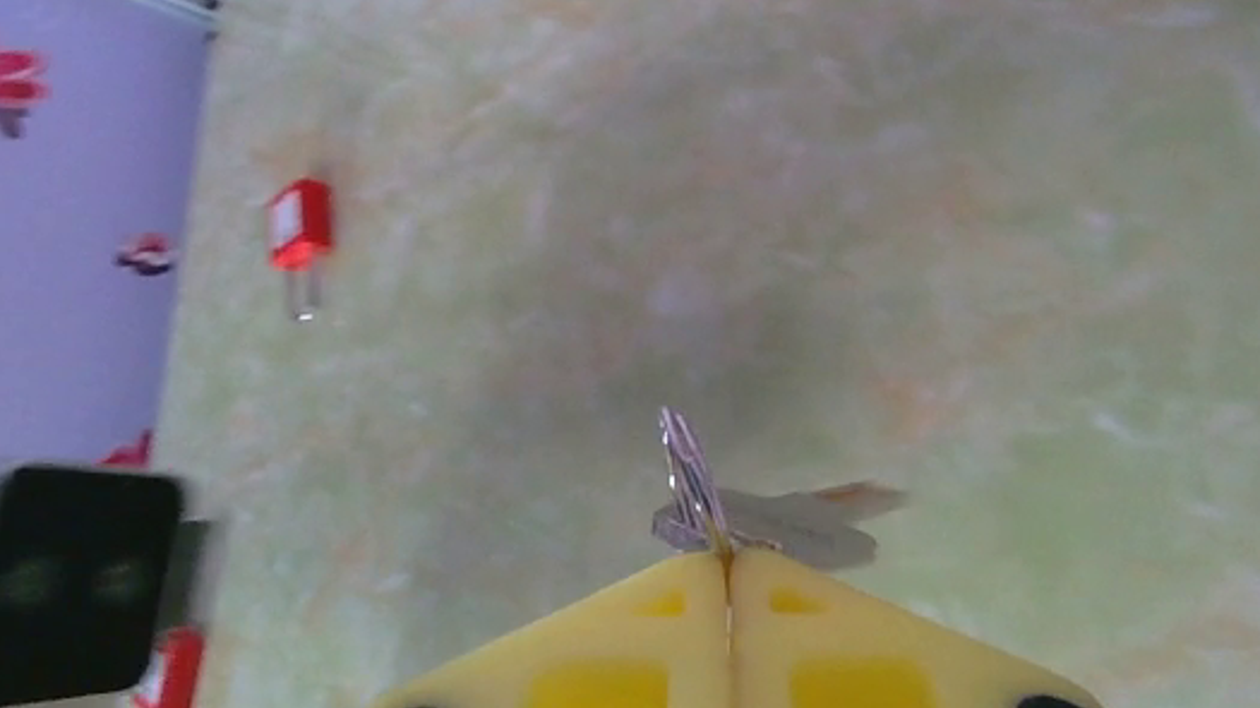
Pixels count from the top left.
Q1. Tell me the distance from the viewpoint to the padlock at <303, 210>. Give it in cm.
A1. 56.6

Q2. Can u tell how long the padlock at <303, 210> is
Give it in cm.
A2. 8.8

